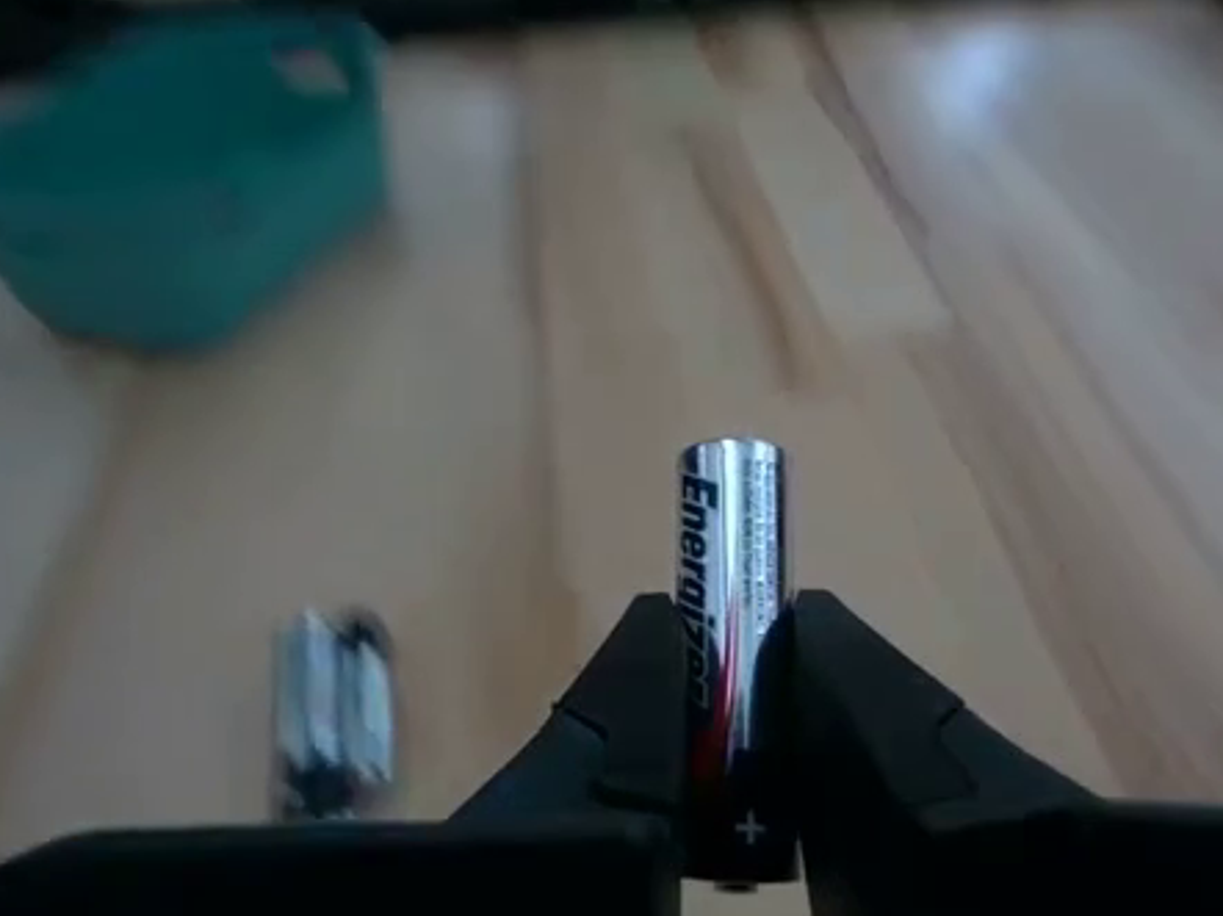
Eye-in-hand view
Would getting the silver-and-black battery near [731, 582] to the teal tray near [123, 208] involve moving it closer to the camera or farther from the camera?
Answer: farther
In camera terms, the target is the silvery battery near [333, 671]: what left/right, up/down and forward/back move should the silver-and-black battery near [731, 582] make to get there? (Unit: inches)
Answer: 3.1 inches to the left, then 1.2 inches down, then 3.9 inches forward
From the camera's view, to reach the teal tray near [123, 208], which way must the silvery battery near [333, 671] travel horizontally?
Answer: left
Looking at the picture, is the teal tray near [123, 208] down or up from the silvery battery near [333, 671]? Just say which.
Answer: up
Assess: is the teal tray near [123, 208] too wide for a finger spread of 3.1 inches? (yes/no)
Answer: yes
